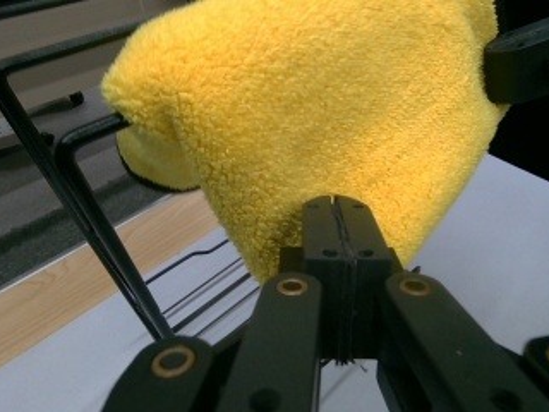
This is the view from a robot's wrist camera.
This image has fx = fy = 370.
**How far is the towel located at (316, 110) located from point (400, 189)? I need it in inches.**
1.7 in

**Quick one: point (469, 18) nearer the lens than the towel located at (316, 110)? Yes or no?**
no

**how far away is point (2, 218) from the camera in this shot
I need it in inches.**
52.6 in

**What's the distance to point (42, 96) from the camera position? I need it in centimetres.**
121.8 cm

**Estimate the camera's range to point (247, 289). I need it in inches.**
14.1 in

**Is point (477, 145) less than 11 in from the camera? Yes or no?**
yes

